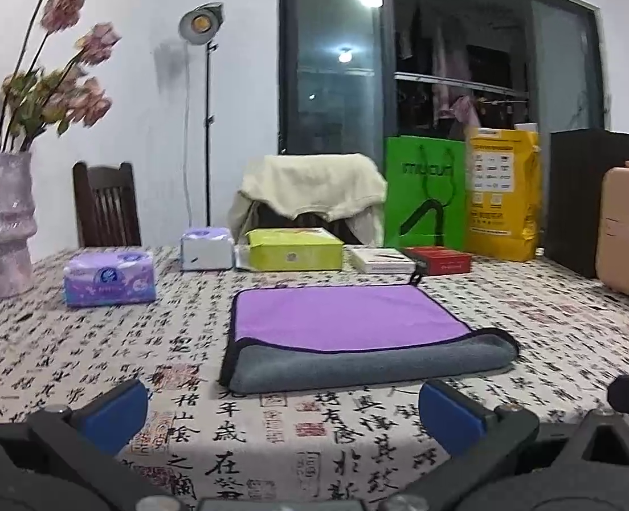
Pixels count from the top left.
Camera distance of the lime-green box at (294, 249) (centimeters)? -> Somewhere near 77.6 centimeters.
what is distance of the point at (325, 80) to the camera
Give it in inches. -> Looks like 92.2 inches.
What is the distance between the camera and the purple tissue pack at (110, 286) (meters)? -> It's about 0.544 meters away.
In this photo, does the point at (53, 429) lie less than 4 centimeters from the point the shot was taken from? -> no
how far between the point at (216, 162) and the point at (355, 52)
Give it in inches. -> 41.5 inches or so.
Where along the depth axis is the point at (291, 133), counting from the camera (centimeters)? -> 234.5 centimeters, roughly.
